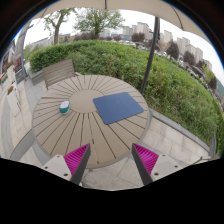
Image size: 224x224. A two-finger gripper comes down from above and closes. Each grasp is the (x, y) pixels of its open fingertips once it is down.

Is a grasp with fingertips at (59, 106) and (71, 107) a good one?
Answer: Yes

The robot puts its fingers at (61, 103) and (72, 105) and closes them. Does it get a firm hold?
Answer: Yes

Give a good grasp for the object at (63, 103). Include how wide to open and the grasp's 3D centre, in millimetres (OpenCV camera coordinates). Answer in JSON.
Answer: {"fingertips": [[58, 108], [72, 108]], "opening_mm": 89, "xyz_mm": [-265, -18, 443]}

